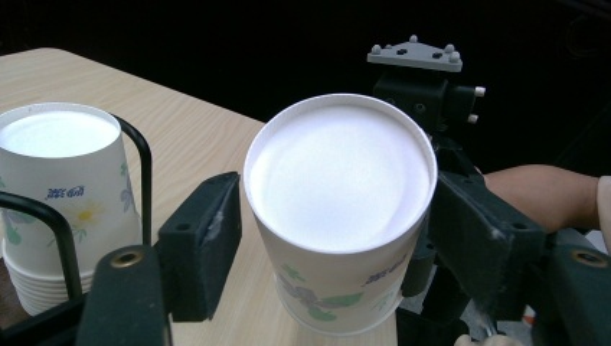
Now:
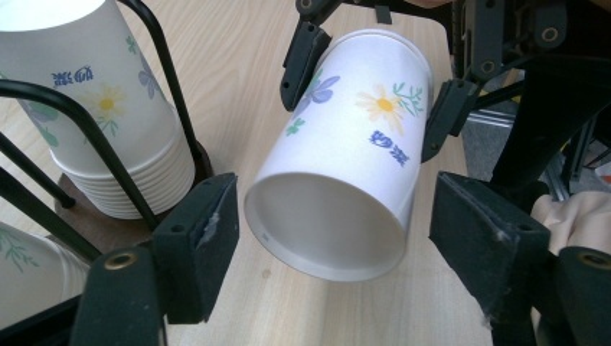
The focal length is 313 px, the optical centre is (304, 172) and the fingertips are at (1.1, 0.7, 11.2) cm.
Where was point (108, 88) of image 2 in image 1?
[92, 203]
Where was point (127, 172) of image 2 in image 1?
[79, 276]
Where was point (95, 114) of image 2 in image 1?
[72, 223]
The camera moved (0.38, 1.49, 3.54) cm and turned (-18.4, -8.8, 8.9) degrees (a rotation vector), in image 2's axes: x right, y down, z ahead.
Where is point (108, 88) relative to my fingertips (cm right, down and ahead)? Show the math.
Match in image 1: (92, 203)
Lens distortion: small
Without the rotation = (92, 203) rotated by (18.4, 8.8, -8.9) degrees = (154, 130)
Shift in x = 154 - 108 = 46 px
Pixels from centre = 154 - 304 = -150 px
Depth = (focal length * move right - pixels from centre * move ahead) / shift = (313 * 0.38 - (-150) * 3.54) / 46 = (118.94 - (-531)) / 46 = 649.94 / 46 = 14.1 cm
Right of the camera = (x - centre x) * depth / focal length = (108 - 304) * 14.1 / 313 = -8.8 cm
Down from the camera = (y - centre y) * depth / focal length = (88 - 172) * 14.1 / 313 = -3.8 cm
Offset = (right, down, depth) - fingertips = (-8.8, -3.8, 14.1) - (1.1, 0.7, 11.2) = (-9.9, -4.5, 2.9) cm
Between the fingers? no
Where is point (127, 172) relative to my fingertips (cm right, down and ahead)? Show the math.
Match in image 1: (79, 276)
Lens distortion: small
Without the rotation = (79, 276) rotated by (18.4, 8.8, -8.9) degrees = (164, 193)
Shift in x = 164 - 127 = 37 px
Pixels from centre = 164 - 304 = -140 px
Depth = (focal length * move right - pixels from centre * move ahead) / shift = (313 * 0.38 - (-140) * 3.54) / 37 = (118.94 - (-495.6)) / 37 = 614.54 / 37 = 16.6 cm
Right of the camera = (x - centre x) * depth / focal length = (127 - 304) * 16.6 / 313 = -9.4 cm
Down from the camera = (y - centre y) * depth / focal length = (172 - 172) * 16.6 / 313 = 0.0 cm
Offset = (right, down, depth) - fingertips = (-9.4, 0.0, 16.6) - (1.1, 0.7, 11.2) = (-10.5, -0.7, 5.4) cm
Between the fingers? no
